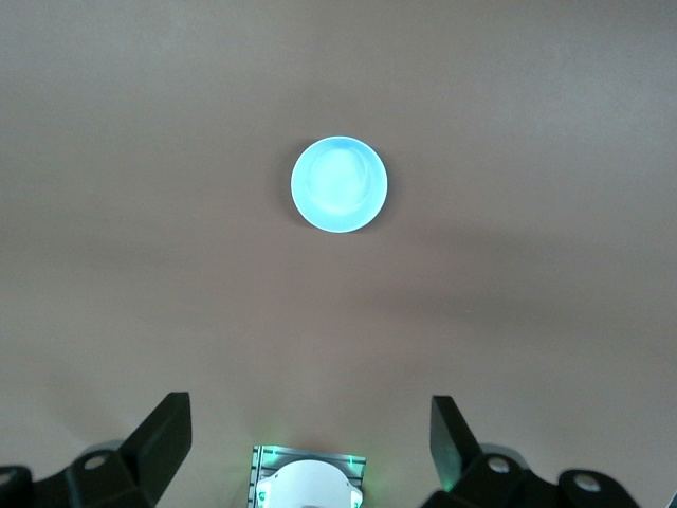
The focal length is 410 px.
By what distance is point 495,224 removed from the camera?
1.875 ft

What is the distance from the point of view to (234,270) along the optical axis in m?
0.59

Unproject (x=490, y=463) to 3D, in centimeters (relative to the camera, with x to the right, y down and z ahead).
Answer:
(3.8, 5.3, 10.4)

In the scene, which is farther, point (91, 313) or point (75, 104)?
point (91, 313)

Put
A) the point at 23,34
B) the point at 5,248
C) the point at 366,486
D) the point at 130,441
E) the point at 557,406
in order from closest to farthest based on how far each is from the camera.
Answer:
the point at 130,441 < the point at 23,34 < the point at 5,248 < the point at 557,406 < the point at 366,486

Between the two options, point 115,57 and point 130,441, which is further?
point 115,57

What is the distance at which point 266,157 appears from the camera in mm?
538

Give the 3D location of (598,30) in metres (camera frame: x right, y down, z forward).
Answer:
(0.312, -0.274, 0.493)

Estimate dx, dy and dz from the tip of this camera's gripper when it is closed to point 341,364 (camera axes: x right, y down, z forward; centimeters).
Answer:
(1.1, 11.1, 47.9)

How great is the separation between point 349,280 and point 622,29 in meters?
0.47

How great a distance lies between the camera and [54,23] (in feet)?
1.59

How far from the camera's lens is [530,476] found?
10.4 cm

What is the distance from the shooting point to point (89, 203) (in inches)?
21.84

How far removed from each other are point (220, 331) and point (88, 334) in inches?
8.01

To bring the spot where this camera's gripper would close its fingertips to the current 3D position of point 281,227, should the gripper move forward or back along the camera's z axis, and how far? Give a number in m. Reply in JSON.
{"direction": "forward", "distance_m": 0.405}

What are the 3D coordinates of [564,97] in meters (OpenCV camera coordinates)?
(0.285, -0.201, 0.518)

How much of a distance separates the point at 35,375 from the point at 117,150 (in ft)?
1.30

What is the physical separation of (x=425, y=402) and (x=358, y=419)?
0.378ft

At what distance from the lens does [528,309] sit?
0.61 m

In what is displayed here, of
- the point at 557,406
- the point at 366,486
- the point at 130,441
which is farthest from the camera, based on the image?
the point at 366,486

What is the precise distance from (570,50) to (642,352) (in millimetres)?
473

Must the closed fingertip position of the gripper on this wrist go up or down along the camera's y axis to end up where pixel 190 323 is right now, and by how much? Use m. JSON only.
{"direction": "down", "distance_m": 0.042}

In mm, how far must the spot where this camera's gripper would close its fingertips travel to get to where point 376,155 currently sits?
393

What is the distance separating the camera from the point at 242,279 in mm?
594

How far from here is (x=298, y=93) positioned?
0.51 m

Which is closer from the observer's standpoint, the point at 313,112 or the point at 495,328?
the point at 313,112

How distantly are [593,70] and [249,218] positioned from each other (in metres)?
0.48
